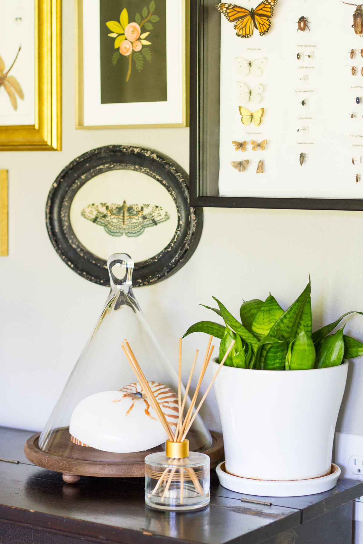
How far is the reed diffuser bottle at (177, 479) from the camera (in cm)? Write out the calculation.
Opposite edges: (185, 439), (185, 510)
Physical size ~ 9.3 cm
Apparent size = 510 - 439 = 71 px
Focal length ~ 1320 px
Depth = focal length * physical size / apparent size = 1320 * 9.3 / 71 = 172.9 cm
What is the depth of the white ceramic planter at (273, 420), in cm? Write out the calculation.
Opposite edges: (214, 387), (345, 387)
Physical size ~ 17.6 cm
Apparent size = 345 - 214 = 131 px
Depth = focal length * physical size / apparent size = 1320 * 17.6 / 131 = 177.3 cm
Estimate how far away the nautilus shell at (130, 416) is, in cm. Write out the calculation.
Opposite edges: (70, 421), (178, 415)
Physical size ~ 14.8 cm
Apparent size = sqrt((178 - 70)**2 + (421 - 415)**2) = 108 px
Depth = focal length * physical size / apparent size = 1320 * 14.8 / 108 = 180.9 cm
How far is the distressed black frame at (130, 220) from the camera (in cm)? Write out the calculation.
Opposite edges: (45, 215), (202, 215)
Physical size ~ 24.3 cm
Apparent size = 202 - 45 = 157 px
Depth = focal length * physical size / apparent size = 1320 * 24.3 / 157 = 204.3 cm
